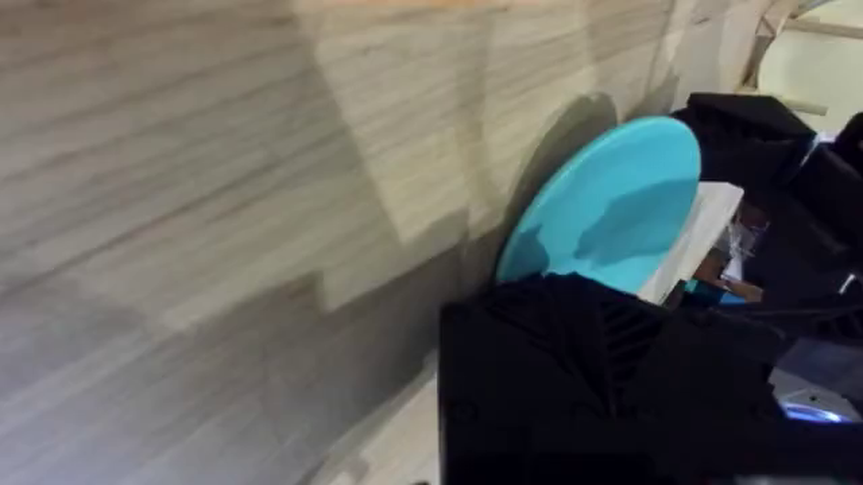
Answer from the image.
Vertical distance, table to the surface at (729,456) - 86 millimetres
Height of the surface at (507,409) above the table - 49 millimetres
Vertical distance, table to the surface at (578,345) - 50 millimetres
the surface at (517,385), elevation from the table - 48 millimetres
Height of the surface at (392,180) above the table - 0 millimetres
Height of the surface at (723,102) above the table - 29 millimetres
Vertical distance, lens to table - 78 millimetres
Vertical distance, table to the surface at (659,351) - 67 millimetres
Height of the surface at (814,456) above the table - 97 millimetres
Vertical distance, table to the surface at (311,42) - 0 millimetres
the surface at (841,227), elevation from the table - 101 millimetres
